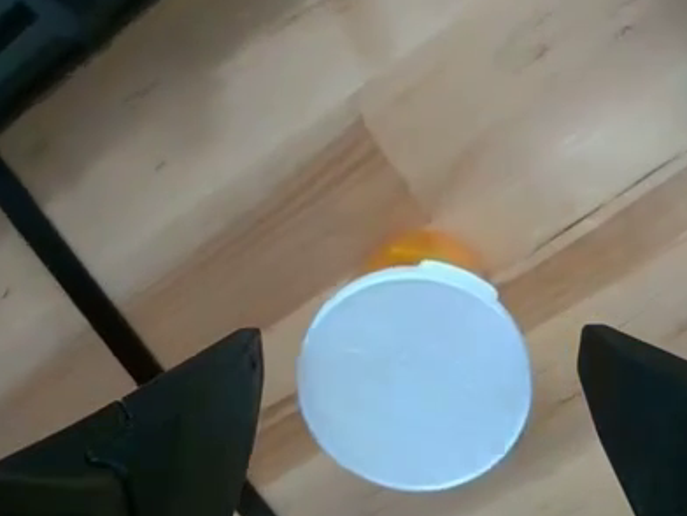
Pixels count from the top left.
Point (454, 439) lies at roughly 0.110m from the camera.
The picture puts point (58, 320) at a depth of 0.194m.
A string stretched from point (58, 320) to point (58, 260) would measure 0.021m.
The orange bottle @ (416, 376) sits 0.108m from the camera.
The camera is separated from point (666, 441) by 0.078m.
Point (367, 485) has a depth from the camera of 0.192m.
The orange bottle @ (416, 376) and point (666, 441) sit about 0.044m from each other.
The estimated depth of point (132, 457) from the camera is 0.062m.
